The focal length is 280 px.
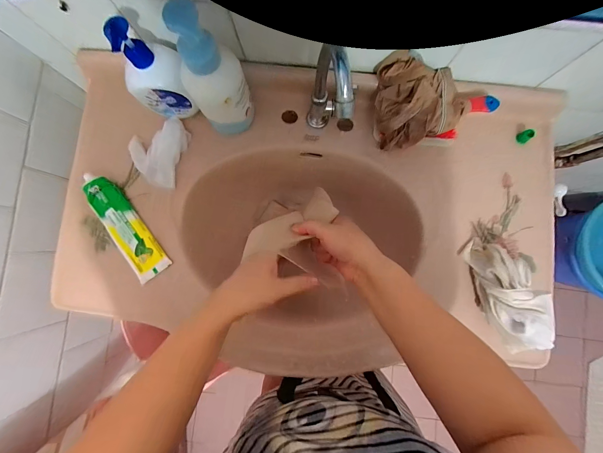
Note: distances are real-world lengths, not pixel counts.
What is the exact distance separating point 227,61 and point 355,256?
30.0cm

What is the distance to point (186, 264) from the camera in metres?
0.456

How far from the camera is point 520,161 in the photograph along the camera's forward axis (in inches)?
17.79

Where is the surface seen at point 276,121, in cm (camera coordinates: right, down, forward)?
(-4.3, -18.3, 48.3)

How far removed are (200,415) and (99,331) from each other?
0.658m

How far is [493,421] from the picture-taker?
0.243 metres

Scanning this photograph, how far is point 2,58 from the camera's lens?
17.20 inches

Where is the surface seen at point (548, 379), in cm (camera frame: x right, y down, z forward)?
(97.1, 59.9, 108.4)

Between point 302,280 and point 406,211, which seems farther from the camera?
point 406,211

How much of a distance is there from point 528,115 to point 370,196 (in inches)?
10.97

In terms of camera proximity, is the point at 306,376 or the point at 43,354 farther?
the point at 43,354

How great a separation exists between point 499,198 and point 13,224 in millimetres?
821

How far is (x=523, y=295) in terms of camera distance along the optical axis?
1.216ft

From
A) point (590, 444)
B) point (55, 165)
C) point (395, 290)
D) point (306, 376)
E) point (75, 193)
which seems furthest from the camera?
point (590, 444)

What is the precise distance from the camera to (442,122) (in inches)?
15.75

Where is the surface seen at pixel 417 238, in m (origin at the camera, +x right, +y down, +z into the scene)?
(0.185, 0.020, 0.439)

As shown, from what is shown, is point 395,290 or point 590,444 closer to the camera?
point 395,290

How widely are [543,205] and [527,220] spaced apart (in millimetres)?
34

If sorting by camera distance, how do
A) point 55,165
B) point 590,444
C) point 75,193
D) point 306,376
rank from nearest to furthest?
point 306,376, point 75,193, point 55,165, point 590,444

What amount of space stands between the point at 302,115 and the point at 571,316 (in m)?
1.379

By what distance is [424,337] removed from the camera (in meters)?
0.289

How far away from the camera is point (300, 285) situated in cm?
32.9

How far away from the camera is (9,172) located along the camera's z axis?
46.4 centimetres
